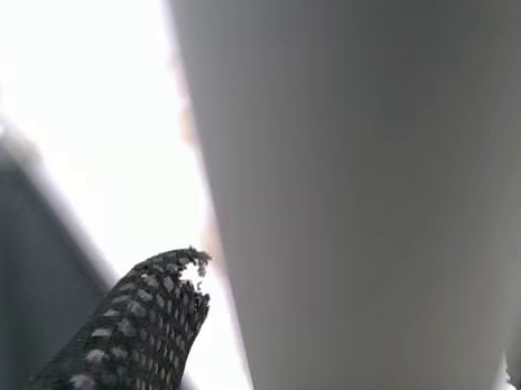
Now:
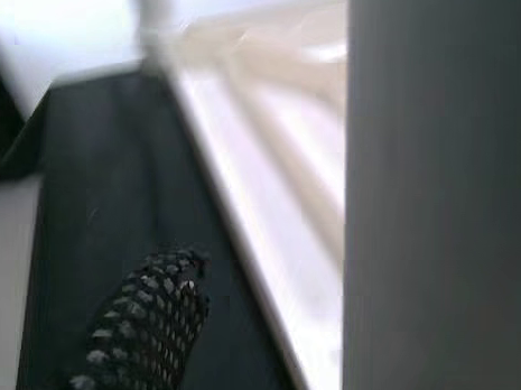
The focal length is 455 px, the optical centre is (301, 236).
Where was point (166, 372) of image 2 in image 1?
on the gripper
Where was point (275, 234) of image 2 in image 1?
hidden
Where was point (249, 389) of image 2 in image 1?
out of view
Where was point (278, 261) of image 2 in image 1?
hidden
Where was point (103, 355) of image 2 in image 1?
on the gripper
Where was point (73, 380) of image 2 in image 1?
on the gripper
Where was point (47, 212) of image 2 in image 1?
out of view
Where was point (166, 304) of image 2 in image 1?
on the gripper
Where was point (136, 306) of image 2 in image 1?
on the gripper
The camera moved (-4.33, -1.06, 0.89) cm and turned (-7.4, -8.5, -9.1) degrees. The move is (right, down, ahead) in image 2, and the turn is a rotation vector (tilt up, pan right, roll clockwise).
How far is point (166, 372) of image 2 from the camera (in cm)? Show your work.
In image 1: it moves with the camera, so can't triangulate
Depth ≈ 7.2 cm
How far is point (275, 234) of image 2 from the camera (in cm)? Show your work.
In image 1: hidden, so can't triangulate
Depth ≈ 26.0 cm
